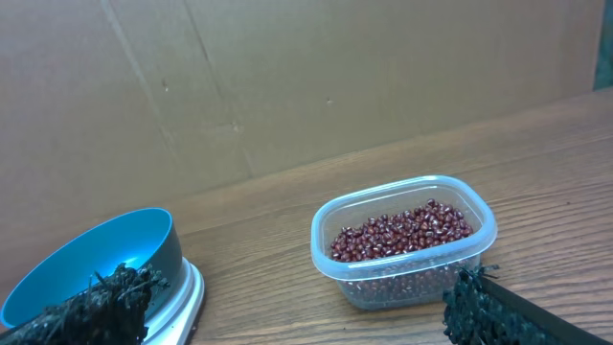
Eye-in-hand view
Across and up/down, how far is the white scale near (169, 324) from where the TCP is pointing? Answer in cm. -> 14.0 cm left, then 20.5 cm down
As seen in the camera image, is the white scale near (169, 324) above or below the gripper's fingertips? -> below
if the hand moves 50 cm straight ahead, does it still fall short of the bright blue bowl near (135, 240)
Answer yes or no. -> no
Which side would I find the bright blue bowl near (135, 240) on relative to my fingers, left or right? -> left
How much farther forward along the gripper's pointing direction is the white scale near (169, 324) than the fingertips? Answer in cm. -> 15.1 cm
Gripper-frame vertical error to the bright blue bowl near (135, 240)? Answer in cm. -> 18.1 cm down
